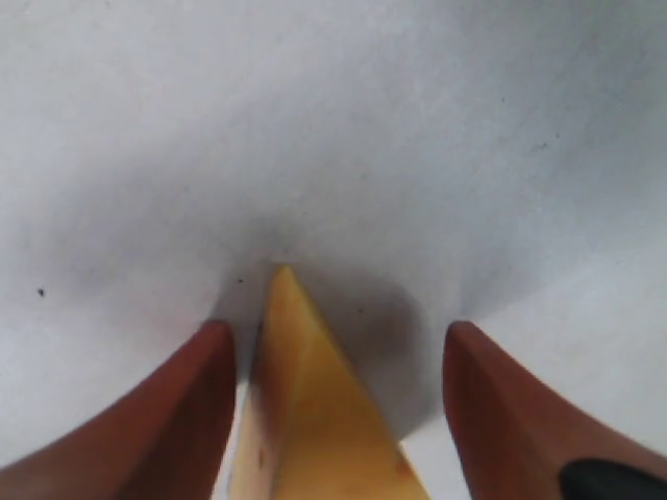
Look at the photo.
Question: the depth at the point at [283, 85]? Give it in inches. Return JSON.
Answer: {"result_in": 4.0}

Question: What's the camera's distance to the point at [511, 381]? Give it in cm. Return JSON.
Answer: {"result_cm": 8.9}

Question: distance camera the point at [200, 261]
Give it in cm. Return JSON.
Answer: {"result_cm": 10.9}

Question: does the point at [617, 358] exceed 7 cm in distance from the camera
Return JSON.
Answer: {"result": true}

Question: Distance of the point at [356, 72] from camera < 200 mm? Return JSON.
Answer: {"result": true}

